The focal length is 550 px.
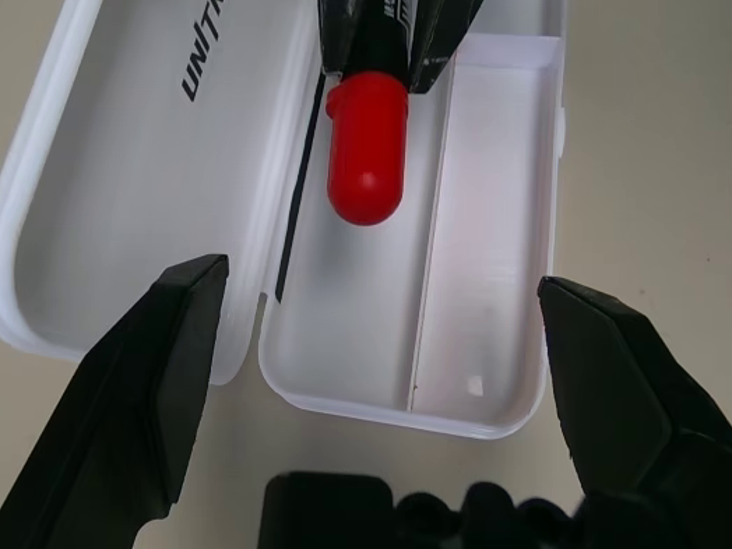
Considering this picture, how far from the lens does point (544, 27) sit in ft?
0.693

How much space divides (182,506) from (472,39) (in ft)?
0.614

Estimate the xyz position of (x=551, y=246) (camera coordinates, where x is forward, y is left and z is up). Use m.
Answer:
(0.182, -0.060, 0.009)

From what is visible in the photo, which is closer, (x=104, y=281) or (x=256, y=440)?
(x=104, y=281)

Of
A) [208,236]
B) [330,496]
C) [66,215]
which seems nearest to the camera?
[330,496]

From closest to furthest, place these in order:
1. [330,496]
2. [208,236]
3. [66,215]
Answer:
[330,496], [66,215], [208,236]

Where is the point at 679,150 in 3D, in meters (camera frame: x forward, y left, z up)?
(0.193, -0.108, 0.043)

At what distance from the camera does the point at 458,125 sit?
0.659 feet

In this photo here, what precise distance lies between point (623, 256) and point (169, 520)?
0.550 feet

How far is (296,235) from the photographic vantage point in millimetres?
191

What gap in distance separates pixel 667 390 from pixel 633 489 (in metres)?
0.016

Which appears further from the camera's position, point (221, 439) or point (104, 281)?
point (221, 439)

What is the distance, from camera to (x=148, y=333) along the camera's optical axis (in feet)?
0.287

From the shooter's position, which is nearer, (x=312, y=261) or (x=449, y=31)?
(x=449, y=31)

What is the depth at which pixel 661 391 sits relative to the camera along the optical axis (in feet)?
0.268

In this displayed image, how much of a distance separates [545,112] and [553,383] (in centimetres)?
11.8

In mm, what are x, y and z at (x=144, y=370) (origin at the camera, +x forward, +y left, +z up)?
(80, 33, -14)

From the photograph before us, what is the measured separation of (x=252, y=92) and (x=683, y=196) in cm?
14.7

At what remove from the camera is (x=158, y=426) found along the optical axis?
80 millimetres

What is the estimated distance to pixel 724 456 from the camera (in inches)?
2.86

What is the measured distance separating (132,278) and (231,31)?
84mm

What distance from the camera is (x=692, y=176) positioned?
0.622 feet

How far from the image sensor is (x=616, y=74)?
20.4 centimetres
